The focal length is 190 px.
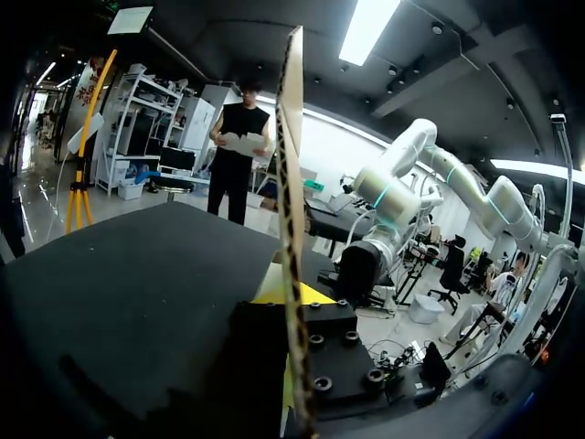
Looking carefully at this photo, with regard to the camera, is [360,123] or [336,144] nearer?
[360,123]

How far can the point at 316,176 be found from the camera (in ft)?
15.574

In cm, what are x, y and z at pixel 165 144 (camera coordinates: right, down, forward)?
(-234.1, -129.3, 279.5)

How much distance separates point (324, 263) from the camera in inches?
25.20

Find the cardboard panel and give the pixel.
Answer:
(290, 183)

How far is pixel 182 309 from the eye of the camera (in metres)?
0.250

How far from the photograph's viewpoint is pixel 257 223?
10.490 ft

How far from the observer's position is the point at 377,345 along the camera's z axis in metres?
1.211

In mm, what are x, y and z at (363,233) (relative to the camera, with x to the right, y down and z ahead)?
(511, 139, 1360)

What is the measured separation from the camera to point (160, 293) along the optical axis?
256 millimetres

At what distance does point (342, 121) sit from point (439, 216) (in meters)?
3.974

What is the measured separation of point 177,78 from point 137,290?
4925 millimetres

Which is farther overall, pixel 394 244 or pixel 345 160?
pixel 345 160

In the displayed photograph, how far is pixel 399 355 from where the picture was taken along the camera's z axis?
1098 millimetres

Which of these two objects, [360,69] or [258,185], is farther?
[258,185]

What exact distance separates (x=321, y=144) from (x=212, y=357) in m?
4.886

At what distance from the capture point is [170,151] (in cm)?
125.3

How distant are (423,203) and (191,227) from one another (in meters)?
1.453
